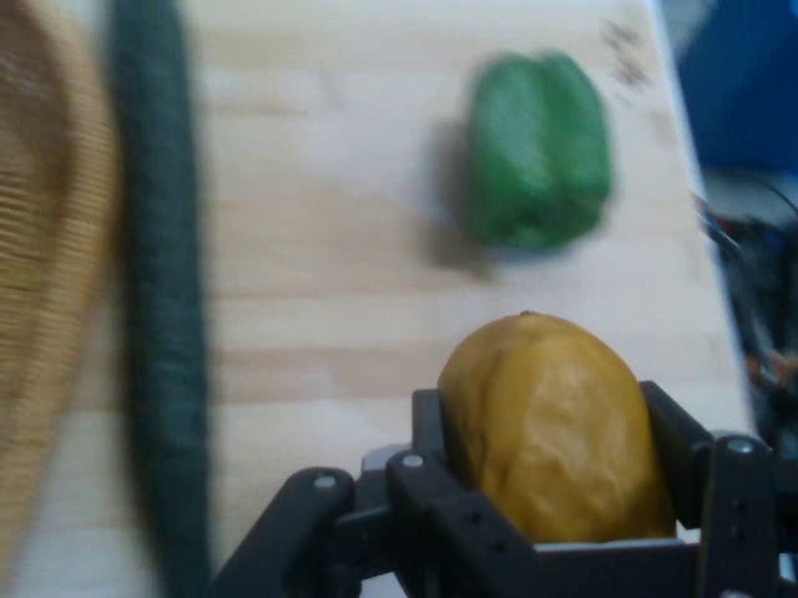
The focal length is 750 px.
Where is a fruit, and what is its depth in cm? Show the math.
Pixel: (555, 430)
Opposite edges: (463, 457), (647, 412)
Size in the image = √((647 - 463)² + (457 - 412)²) = 189 px
Physical size ≈ 4.1 cm
Depth = focal length × physical size / size in the image = 750 × 4.1 / 189 = 16.3 cm
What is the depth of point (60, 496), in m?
0.308
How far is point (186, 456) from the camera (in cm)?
29.9
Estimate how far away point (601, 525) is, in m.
0.141
